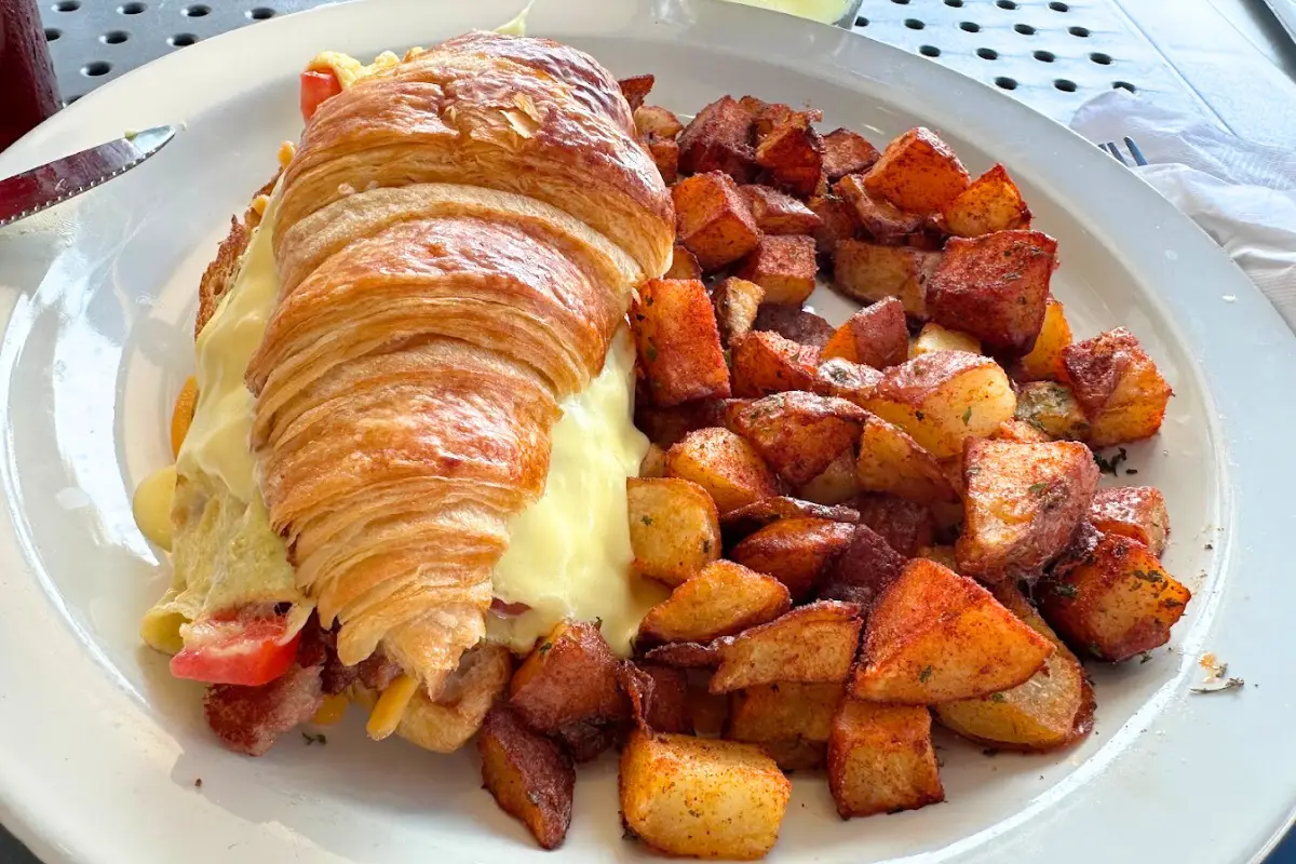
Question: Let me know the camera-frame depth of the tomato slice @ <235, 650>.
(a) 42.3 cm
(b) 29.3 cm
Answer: (b)

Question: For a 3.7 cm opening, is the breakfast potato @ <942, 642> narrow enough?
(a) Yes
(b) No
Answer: (a)

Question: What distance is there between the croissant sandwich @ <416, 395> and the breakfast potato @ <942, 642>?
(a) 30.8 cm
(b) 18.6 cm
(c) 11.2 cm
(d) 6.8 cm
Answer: (c)

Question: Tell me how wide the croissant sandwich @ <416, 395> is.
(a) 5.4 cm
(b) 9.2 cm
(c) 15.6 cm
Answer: (b)

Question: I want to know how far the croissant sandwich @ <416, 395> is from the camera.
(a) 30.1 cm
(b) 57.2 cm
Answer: (a)

